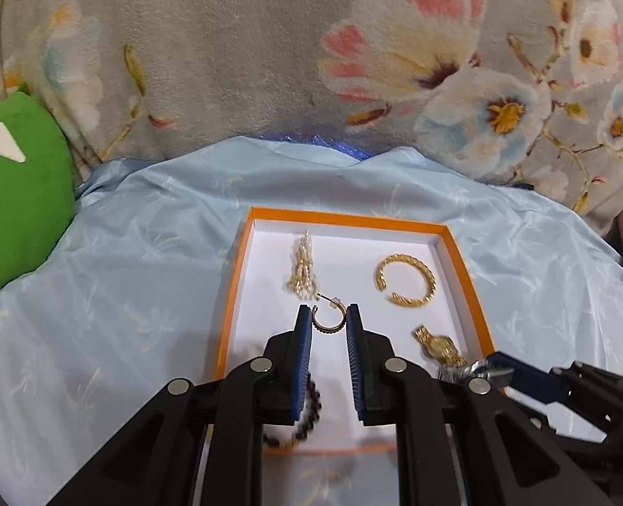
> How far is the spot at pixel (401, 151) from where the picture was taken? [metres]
~0.299 metres.
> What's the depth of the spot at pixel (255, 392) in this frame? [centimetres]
~7.0 centimetres.
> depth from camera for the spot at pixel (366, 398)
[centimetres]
~6.8 centimetres.
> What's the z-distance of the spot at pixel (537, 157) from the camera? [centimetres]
~32.8 centimetres.
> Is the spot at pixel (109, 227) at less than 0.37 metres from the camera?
Yes.
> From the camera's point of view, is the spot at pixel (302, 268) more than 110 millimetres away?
Yes.
